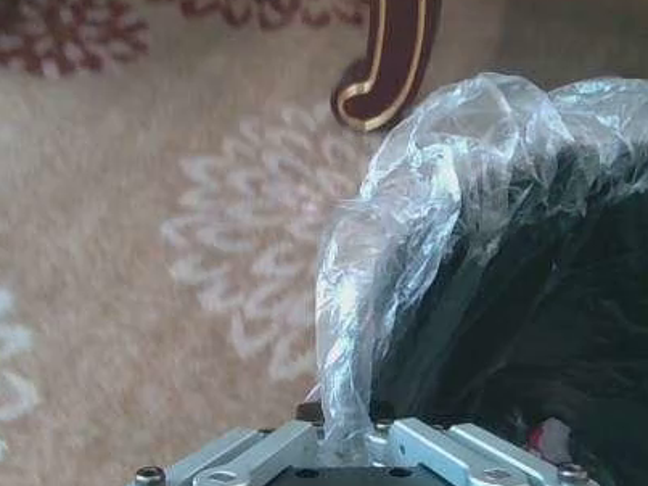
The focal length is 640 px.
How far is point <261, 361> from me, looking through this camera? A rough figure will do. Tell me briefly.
519 mm, roughly.
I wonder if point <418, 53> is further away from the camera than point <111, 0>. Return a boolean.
False
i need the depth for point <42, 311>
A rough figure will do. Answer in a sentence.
Its depth is about 522 mm.
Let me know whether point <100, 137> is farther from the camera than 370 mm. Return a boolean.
True
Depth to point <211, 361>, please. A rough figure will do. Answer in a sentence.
It's 513 mm away.
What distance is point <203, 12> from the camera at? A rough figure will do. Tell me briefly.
887 mm from the camera.
